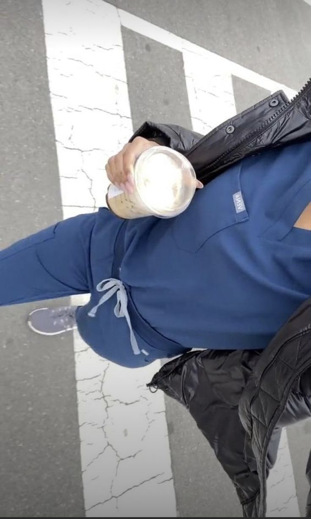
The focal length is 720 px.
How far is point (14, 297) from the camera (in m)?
1.10
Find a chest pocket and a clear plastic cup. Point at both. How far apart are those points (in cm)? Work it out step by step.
Chest pocket: pixel (211, 212), depth ~ 92.0 cm
Clear plastic cup: pixel (155, 186), depth ~ 91.5 cm
Gap in the image plane ~ 7.7 cm
Depth gap = 92.0 - 91.5 = 0.5 cm
Distance = sqrt(gap in the image plane**2 + depth gap**2) = sqrt(7.7**2 + 0.5**2) = 7.7 cm
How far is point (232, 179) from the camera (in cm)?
93.1
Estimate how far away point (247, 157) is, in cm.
94.6
